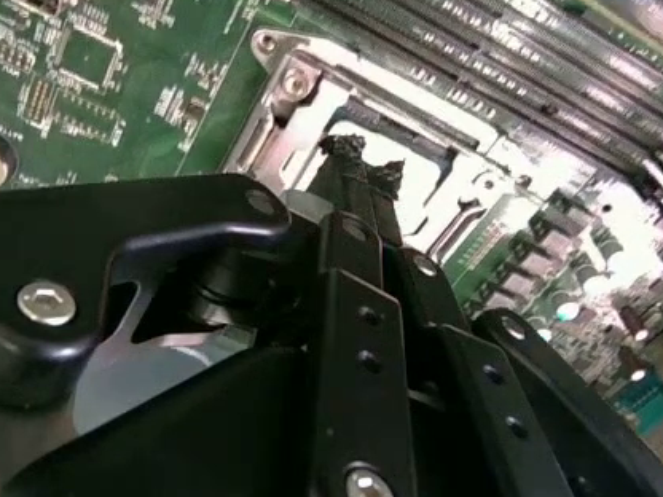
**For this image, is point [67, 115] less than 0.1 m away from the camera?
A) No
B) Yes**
A

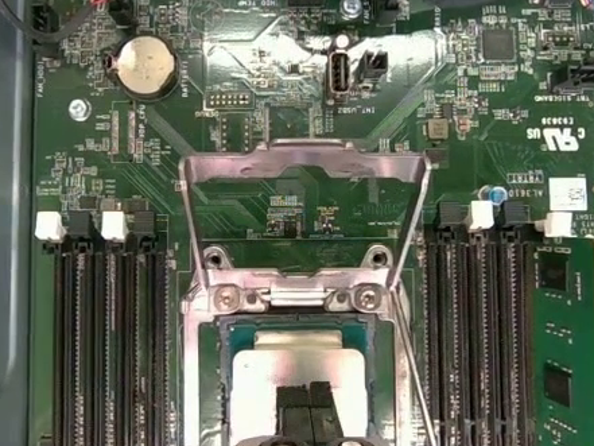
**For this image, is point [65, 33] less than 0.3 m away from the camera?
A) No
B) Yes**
B

